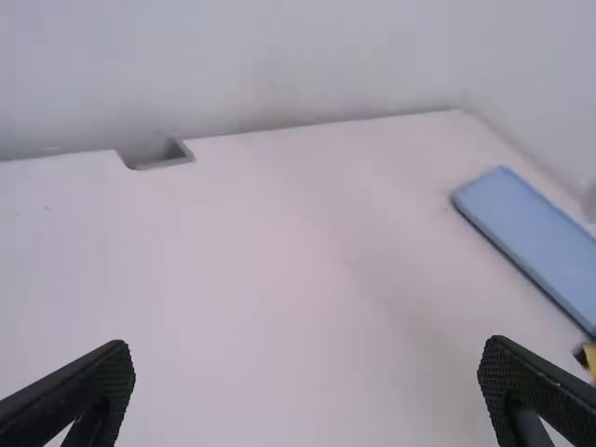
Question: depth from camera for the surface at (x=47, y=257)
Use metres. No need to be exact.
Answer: Around 0.24 metres.

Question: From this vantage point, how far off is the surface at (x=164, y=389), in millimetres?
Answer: Close to 215 millimetres.

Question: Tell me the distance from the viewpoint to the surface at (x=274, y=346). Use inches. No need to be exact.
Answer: Depth: 10 inches.

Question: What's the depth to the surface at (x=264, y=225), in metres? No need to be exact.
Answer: Around 0.34 metres.

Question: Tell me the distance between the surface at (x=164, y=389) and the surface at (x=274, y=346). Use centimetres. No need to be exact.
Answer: Somewhere around 8 centimetres.

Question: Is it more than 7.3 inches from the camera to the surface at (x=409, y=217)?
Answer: Yes.

